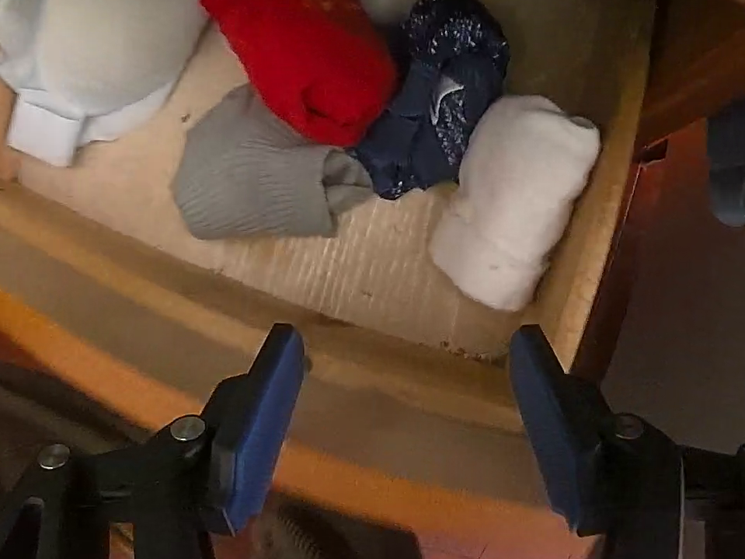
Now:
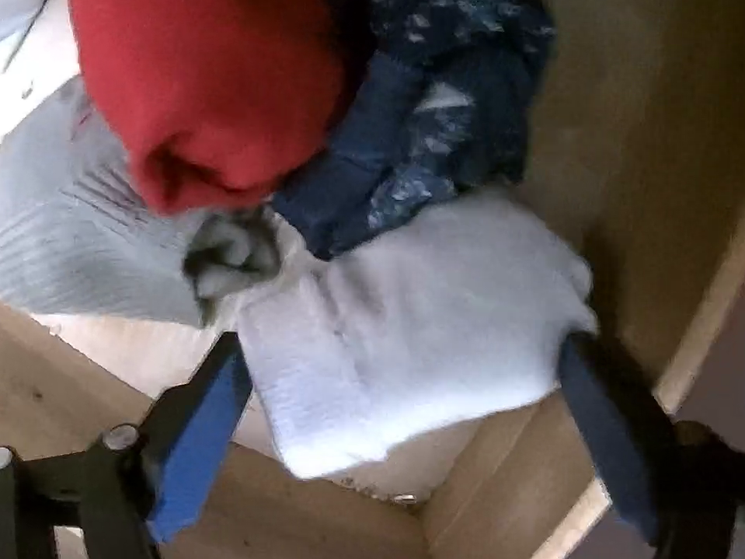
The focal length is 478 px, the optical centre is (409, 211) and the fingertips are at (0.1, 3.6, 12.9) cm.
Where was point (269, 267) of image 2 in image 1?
[370, 186]
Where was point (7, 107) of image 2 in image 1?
[171, 128]
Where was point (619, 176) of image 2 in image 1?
[583, 94]
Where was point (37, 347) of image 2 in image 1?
[203, 280]
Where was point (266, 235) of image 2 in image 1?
[362, 166]
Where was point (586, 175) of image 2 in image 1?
[565, 89]
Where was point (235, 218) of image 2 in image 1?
[345, 151]
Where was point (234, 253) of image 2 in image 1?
[348, 175]
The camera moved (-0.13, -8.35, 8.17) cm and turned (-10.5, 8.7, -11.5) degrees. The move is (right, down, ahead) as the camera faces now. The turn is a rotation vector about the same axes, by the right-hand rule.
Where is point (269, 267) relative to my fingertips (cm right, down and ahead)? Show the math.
Match in image 1: (370, 186)
Lens distortion: small
Without the rotation = (370, 186) rotated by (10.5, -8.7, 11.5) degrees = (309, 80)
Shift in y = 80 - 267 = -187 px
Pixels from centre = 80 - 211 = -131 px
Depth = (focal length * move down - pixels from centre * move ahead) / shift = (478 * (-8.35) - (-131) * 8.17) / (-187) = (-3991.3 - (-1070.27)) / (-187) = -2921.03 / (-187) = 15.6 cm
Right of the camera = (x - centre x) * depth / focal length = (269 - 409) * 15.6 / 478 = -4.6 cm
Down from the camera = (y - centre y) * depth / focal length = (267 - 211) * 15.6 / 478 = 1.8 cm
Offset = (right, down, depth) - fingertips = (-4.6, 1.8, 15.6) - (0.1, 3.6, 12.9) = (-4.7, -1.8, 2.7) cm
Between the fingers? no
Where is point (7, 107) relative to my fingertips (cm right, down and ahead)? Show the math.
Match in image 1: (171, 128)
Lens distortion: significant, but it mostly cancels in the depth
Without the rotation = (171, 128) rotated by (10.5, -8.7, 11.5) degrees = (88, -42)
Shift in y = -42 - 107 = -149 px
Pixels from centre = -42 - 211 = -253 px
Depth = (focal length * move down - pixels from centre * move ahead) / shift = (478 * (-8.35) - (-253) * 8.17) / (-149) = (-3991.3 - (-2067.01)) / (-149) = -1924.29 / (-149) = 12.9 cm
Right of the camera ~ -15.1 cm
Down from the camera ~ -3.9 cm
Offset = (right, down, depth) - fingertips = (-15.1, -3.9, 12.9) - (0.1, 3.6, 12.9) = (-15.2, -7.5, 0.0) cm
Between the fingers? no
